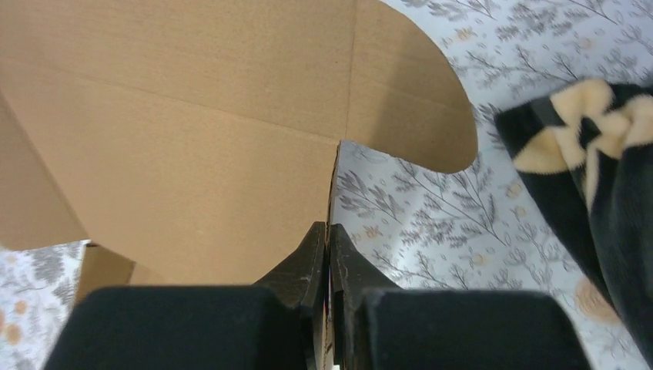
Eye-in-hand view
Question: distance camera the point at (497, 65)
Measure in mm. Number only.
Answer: 295

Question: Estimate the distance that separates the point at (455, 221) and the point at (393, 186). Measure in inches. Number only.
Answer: 2.5

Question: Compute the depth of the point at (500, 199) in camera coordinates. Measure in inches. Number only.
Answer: 11.4

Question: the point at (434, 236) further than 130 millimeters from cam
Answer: Yes

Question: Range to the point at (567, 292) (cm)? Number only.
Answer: 27.0

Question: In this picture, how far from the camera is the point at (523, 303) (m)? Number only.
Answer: 0.033

